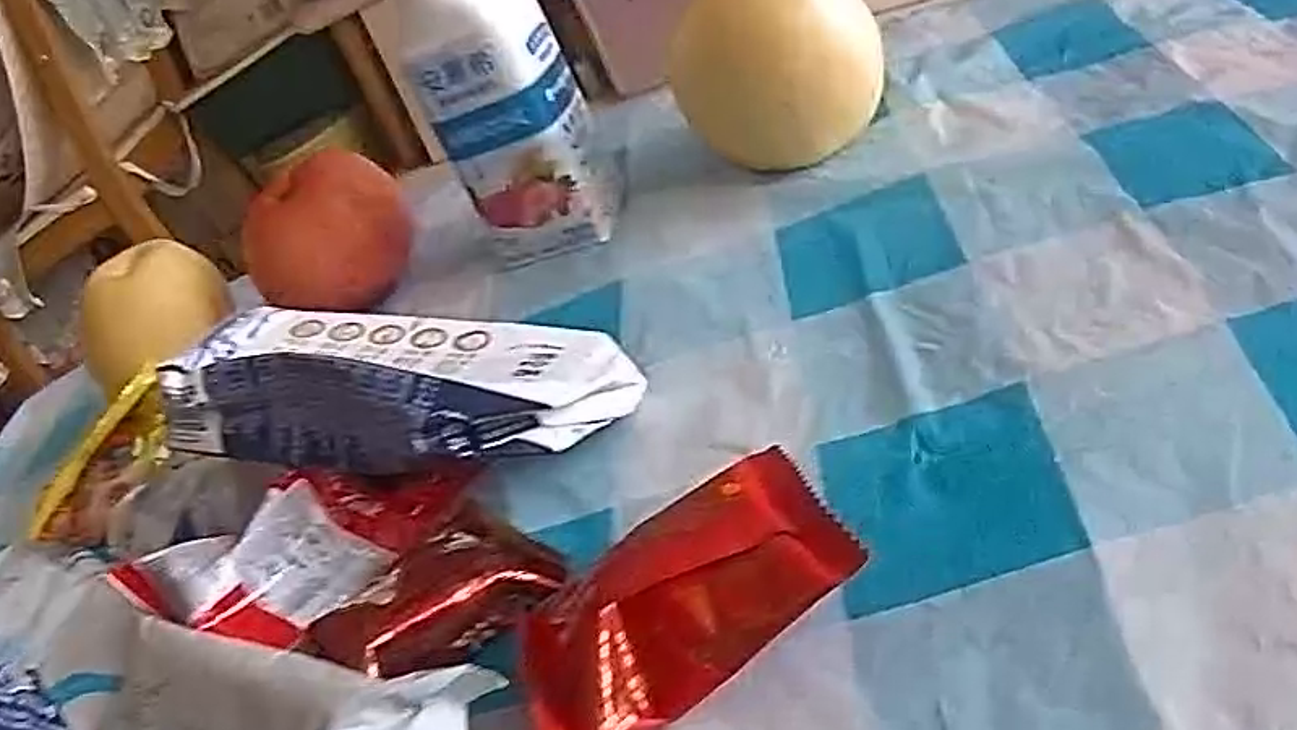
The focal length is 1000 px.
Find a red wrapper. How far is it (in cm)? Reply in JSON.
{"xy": [672, 614], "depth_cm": 20.8}
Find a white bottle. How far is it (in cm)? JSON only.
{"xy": [482, 64], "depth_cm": 32.0}
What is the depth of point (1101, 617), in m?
0.191
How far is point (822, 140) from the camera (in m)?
0.342
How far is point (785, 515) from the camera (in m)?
0.211
